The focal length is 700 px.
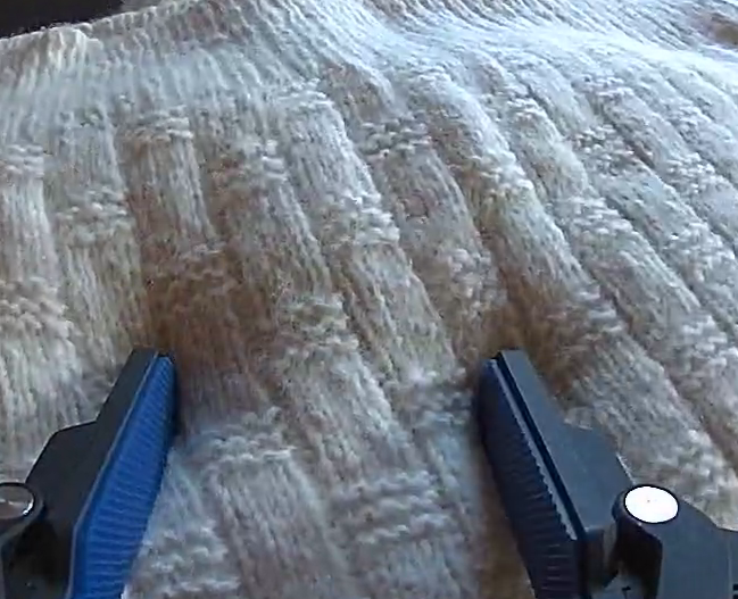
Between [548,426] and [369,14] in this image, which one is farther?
[369,14]

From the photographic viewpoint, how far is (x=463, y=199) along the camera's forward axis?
14.1 centimetres

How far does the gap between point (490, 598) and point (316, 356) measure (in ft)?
0.16

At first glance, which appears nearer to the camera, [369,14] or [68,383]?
[68,383]

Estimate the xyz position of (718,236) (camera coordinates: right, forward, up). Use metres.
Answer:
(0.076, 0.138, 0.011)

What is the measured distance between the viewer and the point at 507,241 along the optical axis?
0.443ft

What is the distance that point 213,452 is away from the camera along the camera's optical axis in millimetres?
110

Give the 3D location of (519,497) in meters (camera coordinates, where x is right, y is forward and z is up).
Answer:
(0.021, 0.096, -0.029)

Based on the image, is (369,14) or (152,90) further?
(369,14)

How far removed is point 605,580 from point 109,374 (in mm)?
83

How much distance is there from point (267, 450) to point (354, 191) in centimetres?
5.6

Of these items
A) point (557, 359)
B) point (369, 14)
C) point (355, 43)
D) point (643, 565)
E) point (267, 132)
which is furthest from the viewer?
point (369, 14)

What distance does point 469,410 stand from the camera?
0.12 meters

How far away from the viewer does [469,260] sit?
0.13m

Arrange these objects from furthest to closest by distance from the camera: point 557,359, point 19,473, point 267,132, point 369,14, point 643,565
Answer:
1. point 369,14
2. point 267,132
3. point 557,359
4. point 19,473
5. point 643,565

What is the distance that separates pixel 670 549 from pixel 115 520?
0.07 metres

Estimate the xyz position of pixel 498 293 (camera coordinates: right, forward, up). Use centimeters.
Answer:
(2.4, 12.9, 0.1)

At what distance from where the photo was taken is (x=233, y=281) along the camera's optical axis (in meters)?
0.12

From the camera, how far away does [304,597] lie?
3.91 inches

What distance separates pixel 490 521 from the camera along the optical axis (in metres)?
0.11

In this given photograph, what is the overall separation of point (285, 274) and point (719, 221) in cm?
9.5

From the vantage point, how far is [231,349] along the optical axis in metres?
0.12

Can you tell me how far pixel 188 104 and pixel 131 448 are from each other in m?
0.09
